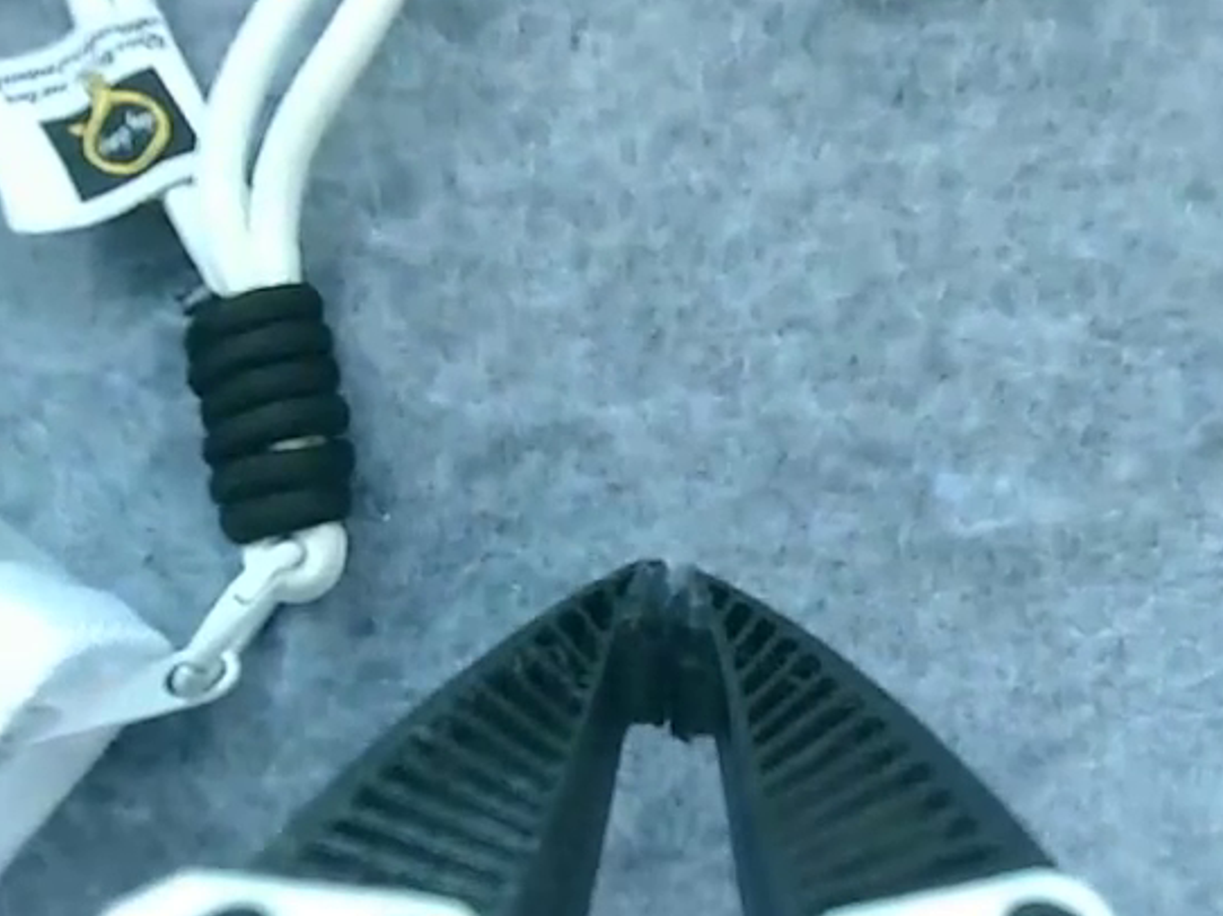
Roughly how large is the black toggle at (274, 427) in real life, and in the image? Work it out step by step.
Physical size ≈ 3.0 cm
Edges: (248, 294), (295, 530)
Size in the image = sqrt((295 - 248)^2 + (530 - 294)^2) = 241 px
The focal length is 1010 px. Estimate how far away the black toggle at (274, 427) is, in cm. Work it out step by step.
Depth = focal length * physical size / size in the image = 1010 * 3.0 / 241 = 12.6 cm
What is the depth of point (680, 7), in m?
0.145
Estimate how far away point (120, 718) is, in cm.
12.1
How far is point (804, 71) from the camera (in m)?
0.143
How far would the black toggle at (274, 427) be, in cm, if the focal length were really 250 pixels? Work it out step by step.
Depth = focal length * physical size / size in the image = 250 * 3.0 / 241 = 3.1 cm
